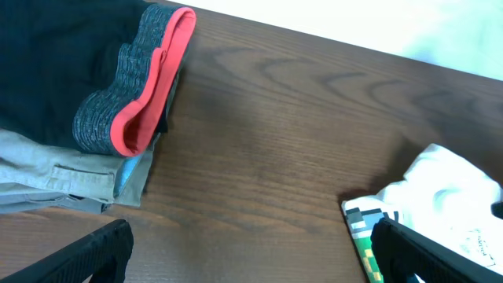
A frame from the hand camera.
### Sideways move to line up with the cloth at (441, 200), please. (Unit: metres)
Right: 0.255 metres

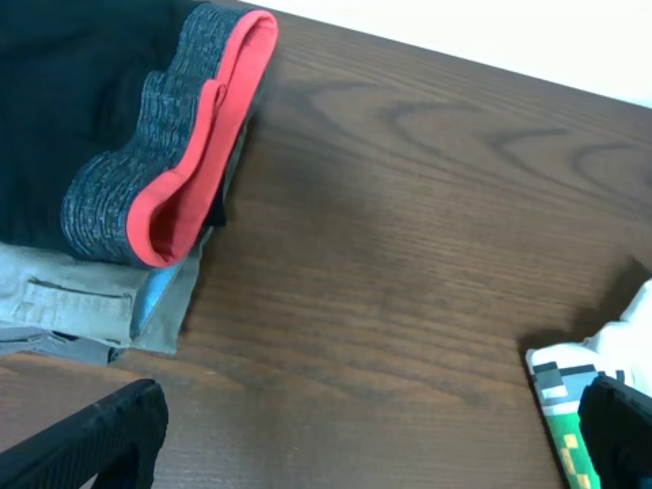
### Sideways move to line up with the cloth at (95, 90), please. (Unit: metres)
Left: 0.171 metres

